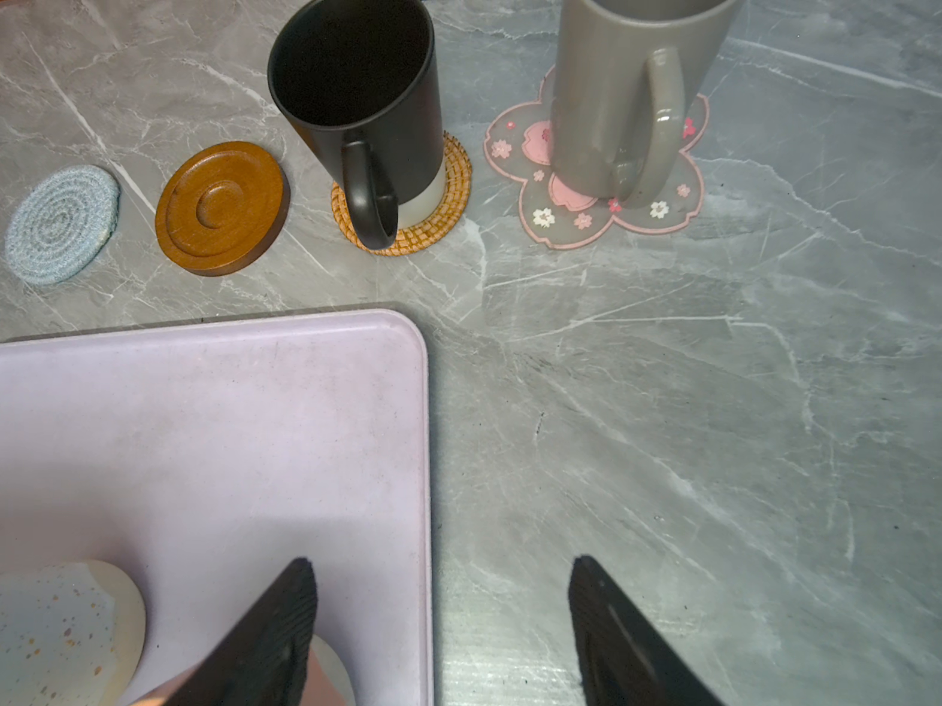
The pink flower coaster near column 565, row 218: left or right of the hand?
right
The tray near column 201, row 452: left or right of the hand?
left
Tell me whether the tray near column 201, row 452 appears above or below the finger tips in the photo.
above
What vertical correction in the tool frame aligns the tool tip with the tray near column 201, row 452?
down by 3.8 in
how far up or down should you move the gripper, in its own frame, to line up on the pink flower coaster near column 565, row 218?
up by 1.5 in
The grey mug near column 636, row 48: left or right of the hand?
right
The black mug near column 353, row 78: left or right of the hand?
left
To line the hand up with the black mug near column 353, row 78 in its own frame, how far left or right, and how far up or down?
left by 2.0 in; up by 4.5 in
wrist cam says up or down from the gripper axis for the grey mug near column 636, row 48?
up
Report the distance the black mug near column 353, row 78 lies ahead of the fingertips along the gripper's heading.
9.2 in
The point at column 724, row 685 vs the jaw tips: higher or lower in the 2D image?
lower
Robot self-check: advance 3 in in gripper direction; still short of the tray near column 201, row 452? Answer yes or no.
yes
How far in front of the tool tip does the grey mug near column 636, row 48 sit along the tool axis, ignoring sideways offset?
5.9 in
